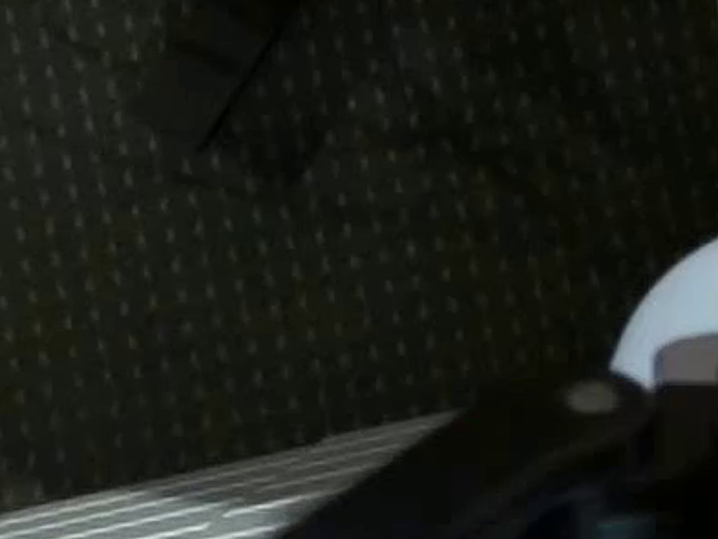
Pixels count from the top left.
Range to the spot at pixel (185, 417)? 129.8cm.
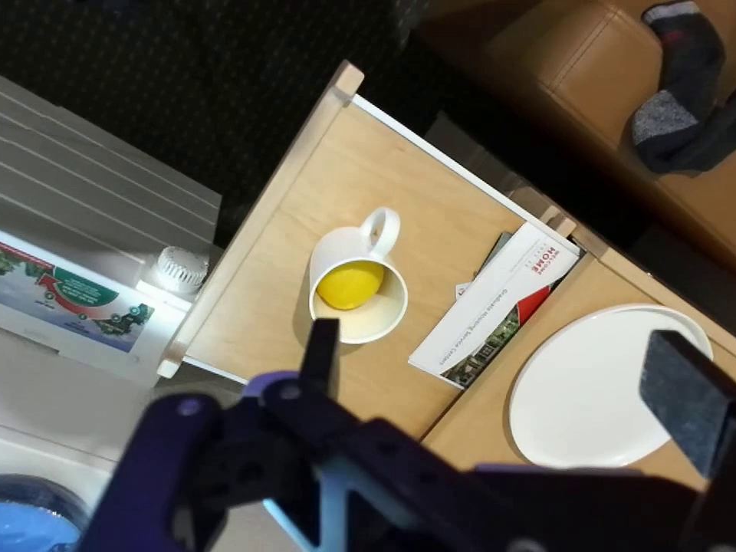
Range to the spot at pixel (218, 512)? 11.3cm.
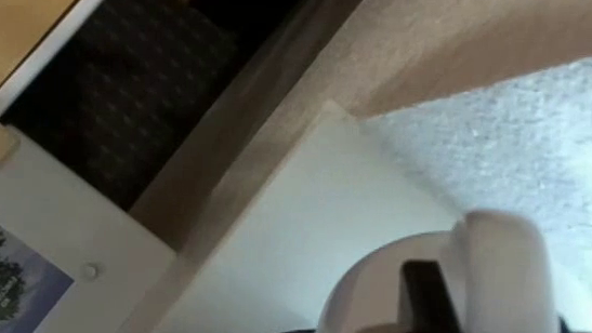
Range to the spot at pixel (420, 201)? 35.6cm.
